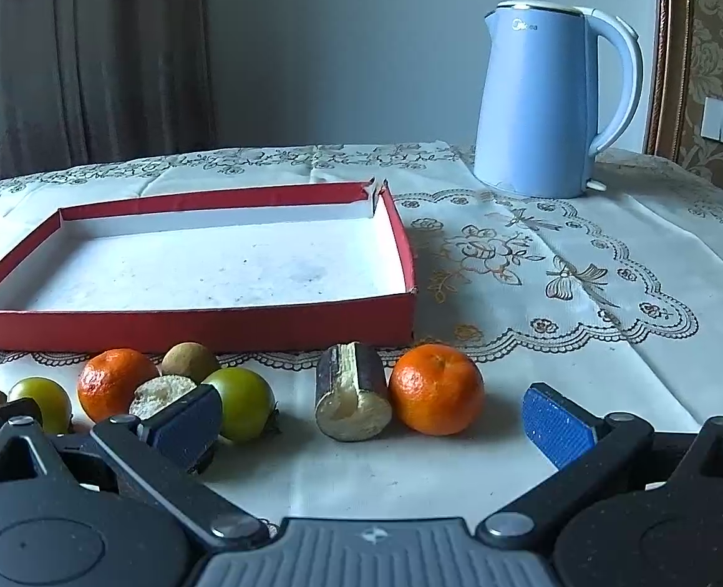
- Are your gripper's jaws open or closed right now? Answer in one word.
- Open
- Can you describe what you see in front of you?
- My gripper is facing a table with a patterned white cloth, where some fruit and a dark cut piece sit in front of a shallow red box, with a blue kettle behind.
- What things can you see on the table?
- A kettle, a shallow box, orange and green fruits, and a dark cut piece.
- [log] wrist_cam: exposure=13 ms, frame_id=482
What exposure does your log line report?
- 13 ms
- Camera-to-cut dark stub @ (353, 392) range?
- About 0.197 metres.
- Could you estimate how far the blue kettle @ (540, 105) is from the camera?
- Roughly 0.465 metres.
